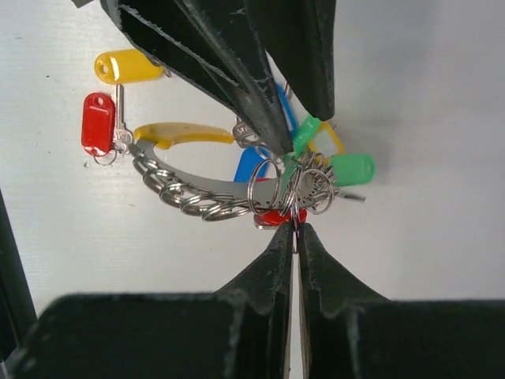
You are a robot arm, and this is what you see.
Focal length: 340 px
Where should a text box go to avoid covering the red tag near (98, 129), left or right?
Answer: right
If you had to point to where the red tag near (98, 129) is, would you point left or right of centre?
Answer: left
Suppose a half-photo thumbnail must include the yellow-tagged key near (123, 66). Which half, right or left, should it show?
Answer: left
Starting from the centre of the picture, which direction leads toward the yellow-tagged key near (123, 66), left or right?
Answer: left
